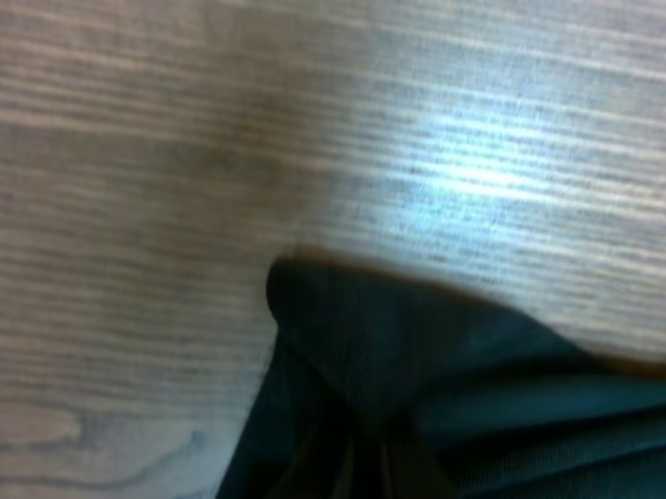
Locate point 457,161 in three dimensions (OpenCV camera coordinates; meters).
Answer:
(0.038, -0.027, 0.134)

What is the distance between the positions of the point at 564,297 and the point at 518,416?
0.139ft

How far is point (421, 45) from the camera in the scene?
129 mm

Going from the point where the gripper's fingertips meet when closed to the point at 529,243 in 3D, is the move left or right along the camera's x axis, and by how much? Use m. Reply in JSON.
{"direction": "right", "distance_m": 0.055}

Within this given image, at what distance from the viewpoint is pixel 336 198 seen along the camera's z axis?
13.7cm

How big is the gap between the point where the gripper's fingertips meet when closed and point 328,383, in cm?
4.8

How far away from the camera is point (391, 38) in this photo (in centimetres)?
12.9

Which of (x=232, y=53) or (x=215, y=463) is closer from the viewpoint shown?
(x=232, y=53)

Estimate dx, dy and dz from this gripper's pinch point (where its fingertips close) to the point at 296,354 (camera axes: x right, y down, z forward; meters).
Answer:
(-0.018, -0.001, 0.048)

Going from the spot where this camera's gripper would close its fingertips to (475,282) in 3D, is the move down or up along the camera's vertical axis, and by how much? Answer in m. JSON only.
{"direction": "up", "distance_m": 0.024}

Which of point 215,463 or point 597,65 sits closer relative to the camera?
point 597,65

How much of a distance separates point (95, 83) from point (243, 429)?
114mm

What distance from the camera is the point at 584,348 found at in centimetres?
14.2

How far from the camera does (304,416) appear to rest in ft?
0.47

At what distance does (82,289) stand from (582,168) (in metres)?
0.16

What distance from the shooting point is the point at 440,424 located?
0.477 feet

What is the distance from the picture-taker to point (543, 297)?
0.14 meters

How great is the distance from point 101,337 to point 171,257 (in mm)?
34

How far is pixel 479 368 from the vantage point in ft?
0.47

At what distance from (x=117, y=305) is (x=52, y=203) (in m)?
0.04

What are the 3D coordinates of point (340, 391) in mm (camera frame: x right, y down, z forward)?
(3, 45, 142)

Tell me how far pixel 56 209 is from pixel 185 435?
0.08 metres

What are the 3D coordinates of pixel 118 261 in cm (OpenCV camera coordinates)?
(-6.5, 0.4, 14.2)

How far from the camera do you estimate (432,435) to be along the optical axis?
0.15m
